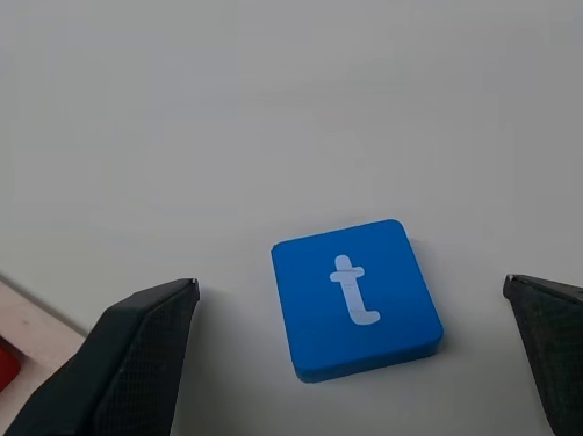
Q: Quick check: width of the blue block (centimeters)? Use a full sentence.
A: The real-world width of the blue block is close to 3.2 centimetres.
